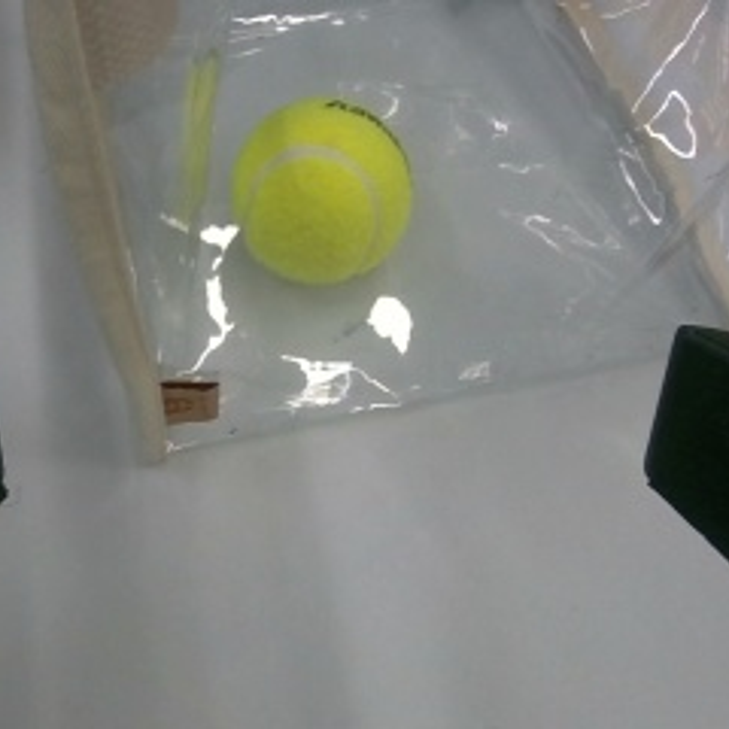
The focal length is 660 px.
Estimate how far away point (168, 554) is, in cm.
23.0
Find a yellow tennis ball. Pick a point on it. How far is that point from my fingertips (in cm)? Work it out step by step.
Where the fingertips would meet: pixel (327, 402), depth ≈ 11.2 cm
Yellow tennis ball: pixel (323, 171), depth ≈ 21.6 cm
Forward = object depth - fingertip depth = 21.6 - 11.2 = 10.4 cm
Right of the fingertips ≈ 0.7 cm
Down from the fingertips ≈ -6.9 cm
Total distance = sqrt(forward^2 + right^2 + down^2) = sqrt(10.4^2 + 0.7^2 + (-6.9)^2) = 12.5 cm
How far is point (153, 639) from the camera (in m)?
0.220
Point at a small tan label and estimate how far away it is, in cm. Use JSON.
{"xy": [189, 399], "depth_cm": 20.2}
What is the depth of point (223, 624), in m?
0.222
